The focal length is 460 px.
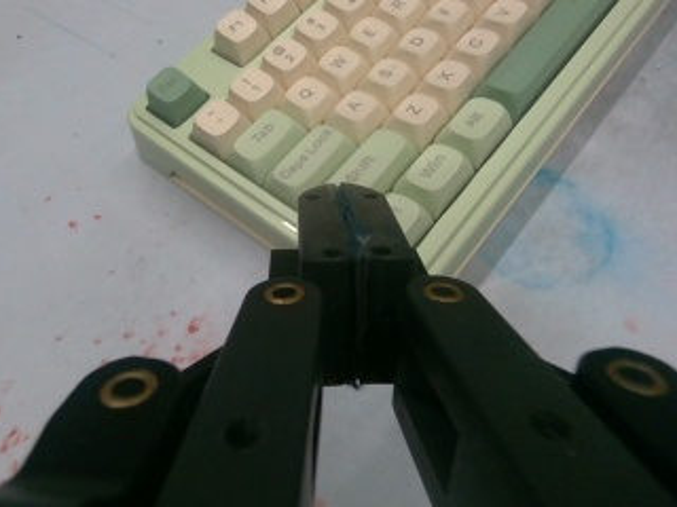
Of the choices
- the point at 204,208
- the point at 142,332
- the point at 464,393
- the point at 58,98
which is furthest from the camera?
the point at 58,98

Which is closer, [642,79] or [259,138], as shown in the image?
[259,138]

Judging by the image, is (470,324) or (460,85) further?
(460,85)

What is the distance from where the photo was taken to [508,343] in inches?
2.66

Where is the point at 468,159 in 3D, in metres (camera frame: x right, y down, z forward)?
(0.042, -0.031, 0.153)

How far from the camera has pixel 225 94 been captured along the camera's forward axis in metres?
0.179

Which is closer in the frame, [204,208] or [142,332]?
[142,332]

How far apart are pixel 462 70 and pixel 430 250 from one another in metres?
0.068

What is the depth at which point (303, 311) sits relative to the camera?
7.4 cm

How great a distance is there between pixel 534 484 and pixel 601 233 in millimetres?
136

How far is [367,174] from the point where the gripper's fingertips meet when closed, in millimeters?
47

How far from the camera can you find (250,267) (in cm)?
17.4

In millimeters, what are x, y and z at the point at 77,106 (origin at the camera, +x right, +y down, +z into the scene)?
(-139, -78, 235)

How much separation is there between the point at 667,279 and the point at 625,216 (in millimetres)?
25

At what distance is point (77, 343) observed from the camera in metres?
0.169

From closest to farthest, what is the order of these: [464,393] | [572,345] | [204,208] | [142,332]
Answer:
[464,393] → [572,345] → [142,332] → [204,208]

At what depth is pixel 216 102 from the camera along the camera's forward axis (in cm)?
16.7

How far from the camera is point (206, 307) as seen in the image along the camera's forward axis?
0.168 meters

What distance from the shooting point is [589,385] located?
0.211 ft

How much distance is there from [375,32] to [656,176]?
0.114 metres

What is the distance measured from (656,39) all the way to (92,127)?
259 mm

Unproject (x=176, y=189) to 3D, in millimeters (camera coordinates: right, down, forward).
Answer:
(-71, -28, 198)

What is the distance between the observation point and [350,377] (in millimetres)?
92

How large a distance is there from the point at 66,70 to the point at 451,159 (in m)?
0.229

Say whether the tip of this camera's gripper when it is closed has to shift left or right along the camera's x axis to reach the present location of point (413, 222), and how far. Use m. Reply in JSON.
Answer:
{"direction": "right", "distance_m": 0.024}

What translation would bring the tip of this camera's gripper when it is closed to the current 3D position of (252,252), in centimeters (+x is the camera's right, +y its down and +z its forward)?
(-3.2, 0.4, 6.9)

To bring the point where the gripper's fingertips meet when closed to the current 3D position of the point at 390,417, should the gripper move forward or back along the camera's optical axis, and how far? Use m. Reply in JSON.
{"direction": "forward", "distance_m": 0.034}
